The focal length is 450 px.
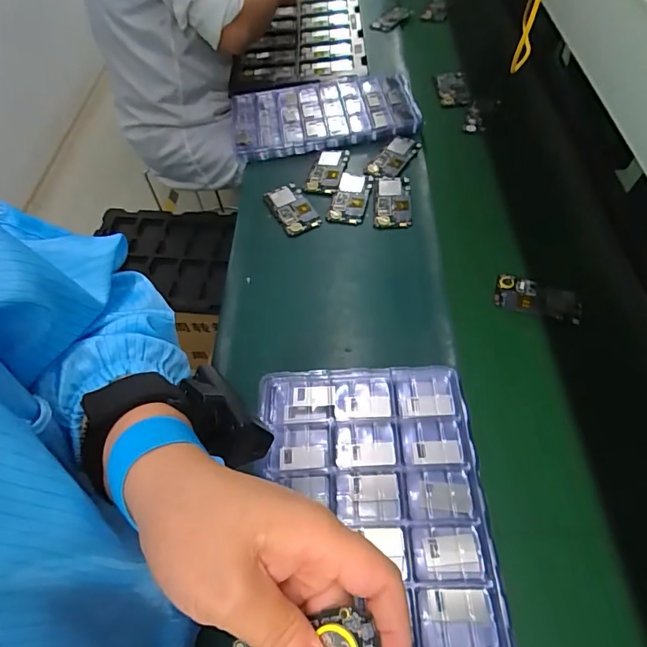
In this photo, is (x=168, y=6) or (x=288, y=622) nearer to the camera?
(x=288, y=622)

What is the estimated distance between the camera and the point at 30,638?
173 mm

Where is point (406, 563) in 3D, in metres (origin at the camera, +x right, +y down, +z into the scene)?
(0.069, 0.200, 0.372)

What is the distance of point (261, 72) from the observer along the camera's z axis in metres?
0.89

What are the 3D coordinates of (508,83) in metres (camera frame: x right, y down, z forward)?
(0.335, -0.435, 0.811)

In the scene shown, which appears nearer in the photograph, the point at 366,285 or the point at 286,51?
the point at 366,285

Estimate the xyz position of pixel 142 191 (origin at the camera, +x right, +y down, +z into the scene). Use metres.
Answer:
(-0.546, -0.397, 1.344)

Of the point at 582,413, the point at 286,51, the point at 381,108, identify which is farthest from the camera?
the point at 286,51

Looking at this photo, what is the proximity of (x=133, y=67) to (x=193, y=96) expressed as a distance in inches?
4.82

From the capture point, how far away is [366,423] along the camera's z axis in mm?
439

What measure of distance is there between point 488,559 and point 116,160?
1329 millimetres

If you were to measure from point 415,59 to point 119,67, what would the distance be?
0.59 meters

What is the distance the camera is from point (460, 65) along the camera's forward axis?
2.806 feet

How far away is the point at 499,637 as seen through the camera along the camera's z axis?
1.116 ft

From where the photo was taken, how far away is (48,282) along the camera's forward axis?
211 millimetres

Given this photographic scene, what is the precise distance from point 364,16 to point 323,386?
832mm

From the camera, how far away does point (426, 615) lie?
354mm

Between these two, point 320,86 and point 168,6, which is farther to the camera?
point 320,86

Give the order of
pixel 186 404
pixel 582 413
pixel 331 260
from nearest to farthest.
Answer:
pixel 186 404 < pixel 582 413 < pixel 331 260

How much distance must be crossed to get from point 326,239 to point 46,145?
1.01m

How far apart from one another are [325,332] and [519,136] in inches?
19.69

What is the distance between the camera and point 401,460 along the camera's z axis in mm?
417

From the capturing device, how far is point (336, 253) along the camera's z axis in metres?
0.71
